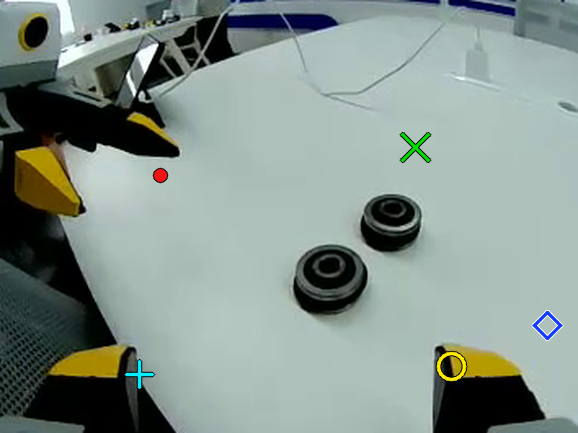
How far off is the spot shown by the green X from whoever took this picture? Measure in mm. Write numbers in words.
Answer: Three hundred thirty-five millimetres
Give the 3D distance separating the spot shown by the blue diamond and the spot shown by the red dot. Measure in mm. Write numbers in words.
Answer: Three hundred seventy millimetres
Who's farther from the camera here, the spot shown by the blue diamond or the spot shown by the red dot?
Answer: The spot shown by the red dot
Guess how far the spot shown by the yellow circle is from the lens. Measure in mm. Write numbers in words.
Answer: Ninety-six millimetres
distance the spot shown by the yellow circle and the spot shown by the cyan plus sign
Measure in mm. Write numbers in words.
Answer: One hundred sixty-seven millimetres
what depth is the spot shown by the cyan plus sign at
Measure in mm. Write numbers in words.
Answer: One hundred seventy-six millimetres
